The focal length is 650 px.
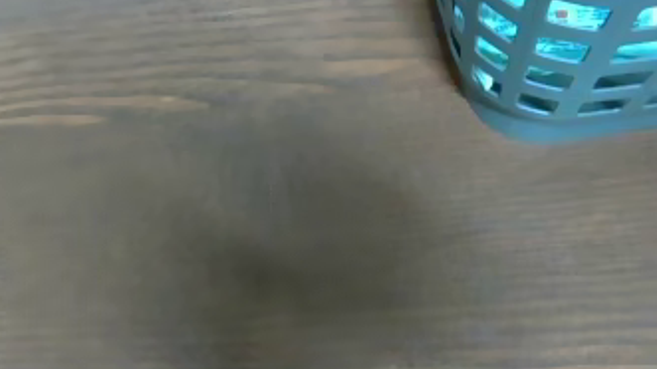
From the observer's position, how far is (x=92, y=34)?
0.40 m

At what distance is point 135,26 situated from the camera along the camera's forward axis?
1.323ft

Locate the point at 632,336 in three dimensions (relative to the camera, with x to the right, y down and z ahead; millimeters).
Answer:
(138, 70, 309)

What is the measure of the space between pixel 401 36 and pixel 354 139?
0.08 meters

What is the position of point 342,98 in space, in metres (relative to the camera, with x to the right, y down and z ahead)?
(0.007, -0.049, 0.373)

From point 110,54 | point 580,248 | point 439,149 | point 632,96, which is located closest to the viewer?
point 632,96

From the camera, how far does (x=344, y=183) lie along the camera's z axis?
349mm

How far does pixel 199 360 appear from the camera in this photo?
1.009 ft

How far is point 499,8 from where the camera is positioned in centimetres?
25.9

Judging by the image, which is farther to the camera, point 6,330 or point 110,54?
point 110,54

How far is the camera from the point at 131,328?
0.32 metres

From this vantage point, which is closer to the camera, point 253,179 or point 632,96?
point 632,96

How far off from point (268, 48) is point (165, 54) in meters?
0.06

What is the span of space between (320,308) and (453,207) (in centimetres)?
8.7

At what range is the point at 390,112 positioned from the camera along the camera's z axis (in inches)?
14.48

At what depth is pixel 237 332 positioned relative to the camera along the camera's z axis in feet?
1.03

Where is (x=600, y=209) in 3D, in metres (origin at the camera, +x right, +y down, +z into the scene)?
(0.135, 0.013, 0.338)

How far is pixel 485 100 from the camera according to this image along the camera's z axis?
0.35 meters

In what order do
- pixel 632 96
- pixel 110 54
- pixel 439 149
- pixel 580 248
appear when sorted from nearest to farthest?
pixel 632 96
pixel 580 248
pixel 439 149
pixel 110 54

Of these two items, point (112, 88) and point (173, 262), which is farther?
point (112, 88)

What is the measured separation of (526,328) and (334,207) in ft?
0.36

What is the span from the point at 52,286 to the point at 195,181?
0.09 metres

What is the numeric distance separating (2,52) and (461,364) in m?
0.33
